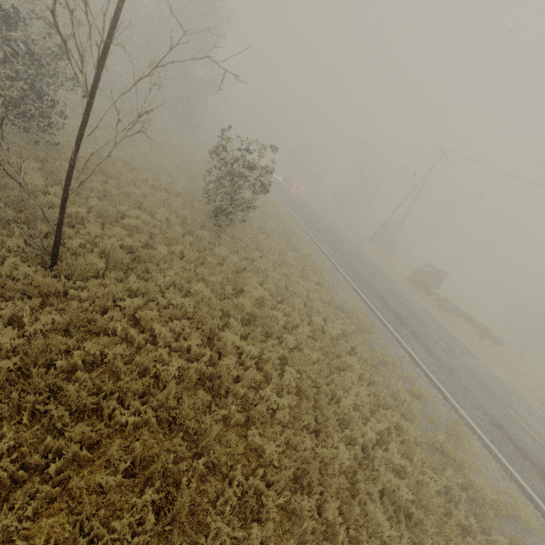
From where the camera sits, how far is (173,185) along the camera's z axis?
17.0 m

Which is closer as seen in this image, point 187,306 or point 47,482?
point 47,482

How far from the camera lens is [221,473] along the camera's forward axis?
16.6 feet

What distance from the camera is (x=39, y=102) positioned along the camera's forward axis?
1082 cm

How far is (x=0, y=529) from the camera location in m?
3.19

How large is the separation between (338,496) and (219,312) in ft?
17.0

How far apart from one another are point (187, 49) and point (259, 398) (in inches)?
1297

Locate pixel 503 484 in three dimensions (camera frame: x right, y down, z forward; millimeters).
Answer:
(6841, 6286, 8062)

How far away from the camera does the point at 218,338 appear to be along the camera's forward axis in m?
7.75

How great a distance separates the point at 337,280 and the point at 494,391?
8.99 m

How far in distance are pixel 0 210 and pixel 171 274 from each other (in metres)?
4.47

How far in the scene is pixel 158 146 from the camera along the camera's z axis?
2316cm

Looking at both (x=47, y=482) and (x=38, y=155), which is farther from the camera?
(x=38, y=155)

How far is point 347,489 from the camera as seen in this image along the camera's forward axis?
5.94 metres

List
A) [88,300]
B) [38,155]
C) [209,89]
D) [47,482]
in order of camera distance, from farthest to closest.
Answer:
[209,89] > [38,155] > [88,300] > [47,482]

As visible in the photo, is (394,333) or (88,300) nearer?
(88,300)

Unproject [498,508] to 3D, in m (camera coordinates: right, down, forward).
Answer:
(5.81, 6.08, 7.01)

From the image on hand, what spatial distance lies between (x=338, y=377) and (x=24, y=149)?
48.3 ft

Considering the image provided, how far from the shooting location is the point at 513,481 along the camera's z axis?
27.3ft

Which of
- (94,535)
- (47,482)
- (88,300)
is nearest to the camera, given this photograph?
(94,535)

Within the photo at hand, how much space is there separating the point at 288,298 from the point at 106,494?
8652mm

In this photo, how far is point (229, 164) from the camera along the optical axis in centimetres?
1309
